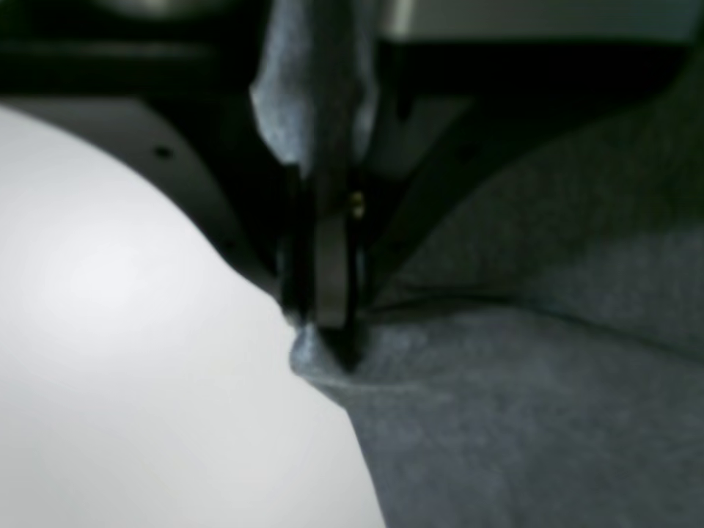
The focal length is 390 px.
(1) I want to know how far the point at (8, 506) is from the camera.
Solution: 6.4 inches
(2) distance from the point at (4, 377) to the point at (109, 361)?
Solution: 2.0 inches
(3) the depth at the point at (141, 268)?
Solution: 6.5 inches
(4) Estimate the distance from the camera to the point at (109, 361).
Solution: 6.4 inches
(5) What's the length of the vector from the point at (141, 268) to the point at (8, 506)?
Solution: 4.9 inches
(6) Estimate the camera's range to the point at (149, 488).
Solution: 6.4 inches
